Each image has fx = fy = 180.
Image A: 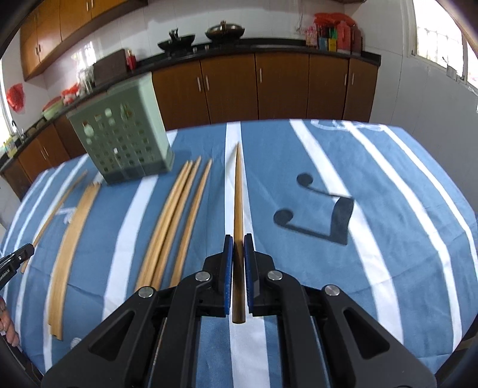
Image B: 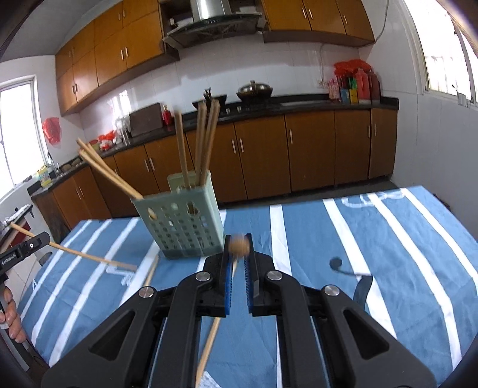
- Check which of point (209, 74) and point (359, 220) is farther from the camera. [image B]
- Probably point (209, 74).
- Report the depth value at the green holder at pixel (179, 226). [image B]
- Maybe 29.3 cm.
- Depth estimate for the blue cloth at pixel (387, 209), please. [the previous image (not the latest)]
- 18.3 cm from the camera.
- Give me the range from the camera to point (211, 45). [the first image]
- The depth is 110.1 cm.
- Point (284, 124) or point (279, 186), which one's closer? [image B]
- That's point (284, 124).
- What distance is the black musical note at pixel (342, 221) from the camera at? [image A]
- Estimated at 18.2 cm.
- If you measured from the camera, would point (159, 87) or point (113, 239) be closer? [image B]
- Point (113, 239) sits closer.
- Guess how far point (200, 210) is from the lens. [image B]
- Depth: 27.6 cm.
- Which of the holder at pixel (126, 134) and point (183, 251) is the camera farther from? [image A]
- The holder at pixel (126, 134) is farther.
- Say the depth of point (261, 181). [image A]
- 23.7 cm from the camera.
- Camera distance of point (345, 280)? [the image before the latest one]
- It's about 13.6 cm away.
